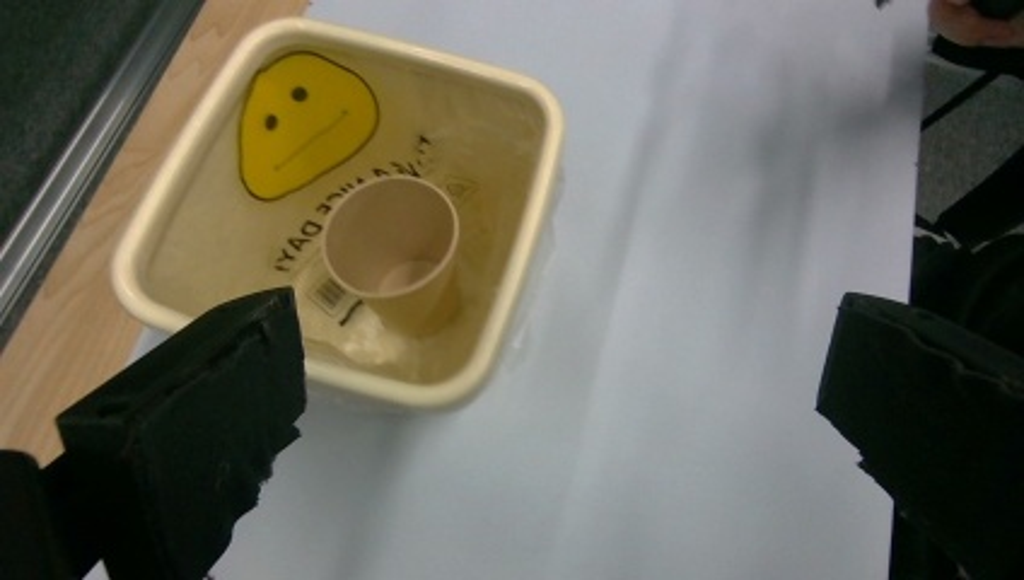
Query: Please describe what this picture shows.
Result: The picture shows a cream-colored square bin with a cup inside it, resting on a white-covered table between two black gripper fingers.
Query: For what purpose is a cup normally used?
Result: A cup is normally used for holding beverages to drink.
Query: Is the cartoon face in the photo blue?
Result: No, the face is yellow.
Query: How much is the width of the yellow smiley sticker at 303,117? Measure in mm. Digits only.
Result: 71
